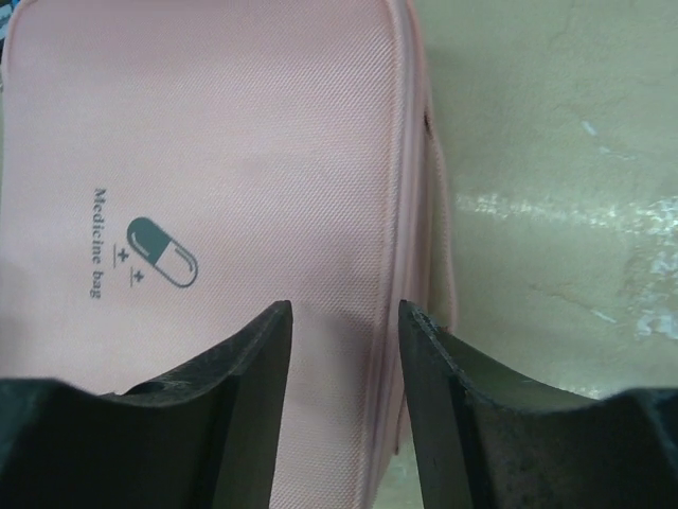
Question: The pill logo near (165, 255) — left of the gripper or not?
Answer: Yes

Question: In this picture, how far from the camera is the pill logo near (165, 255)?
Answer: 18.2 centimeters

